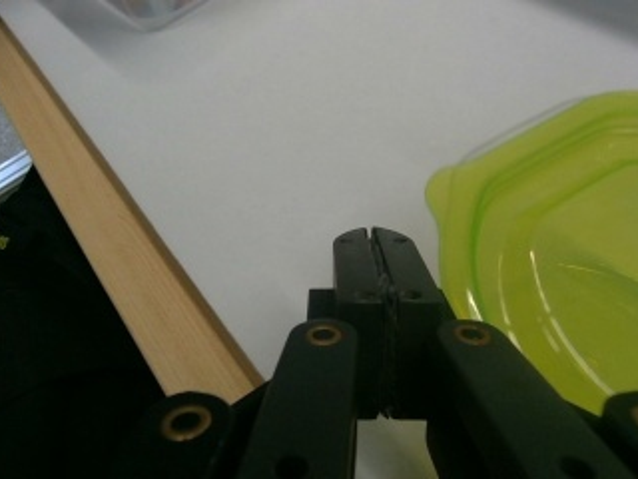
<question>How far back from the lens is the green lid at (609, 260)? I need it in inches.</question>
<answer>6.0 inches from the camera.</answer>
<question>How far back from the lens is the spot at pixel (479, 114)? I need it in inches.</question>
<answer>7.7 inches from the camera.</answer>
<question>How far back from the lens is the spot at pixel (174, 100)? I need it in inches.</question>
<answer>9.0 inches from the camera.</answer>
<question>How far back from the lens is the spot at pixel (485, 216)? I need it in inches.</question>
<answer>6.8 inches from the camera.</answer>
